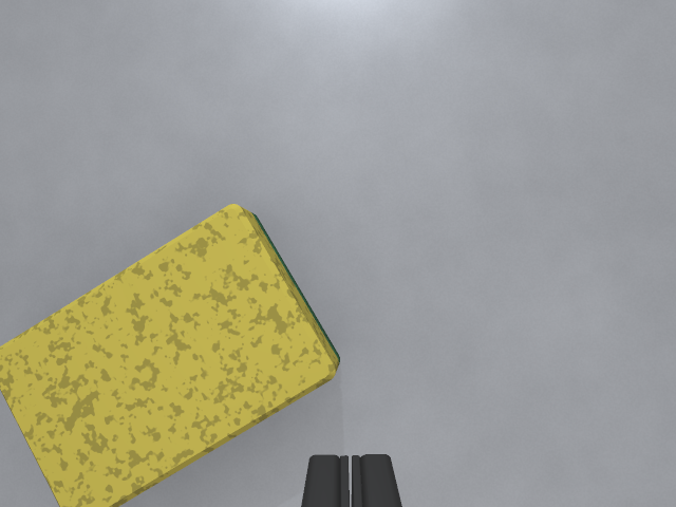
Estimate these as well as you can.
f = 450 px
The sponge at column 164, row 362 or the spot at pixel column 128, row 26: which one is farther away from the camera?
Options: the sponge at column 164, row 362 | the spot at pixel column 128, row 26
the spot at pixel column 128, row 26
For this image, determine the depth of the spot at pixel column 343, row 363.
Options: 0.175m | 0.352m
0.175m
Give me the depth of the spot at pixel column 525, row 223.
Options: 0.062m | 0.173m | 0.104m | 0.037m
0.173m
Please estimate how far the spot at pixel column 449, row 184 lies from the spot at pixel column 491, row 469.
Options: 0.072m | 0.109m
0.109m
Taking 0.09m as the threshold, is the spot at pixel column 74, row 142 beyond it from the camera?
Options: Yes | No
Yes
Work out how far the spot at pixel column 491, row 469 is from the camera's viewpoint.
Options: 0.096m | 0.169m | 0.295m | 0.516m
0.169m
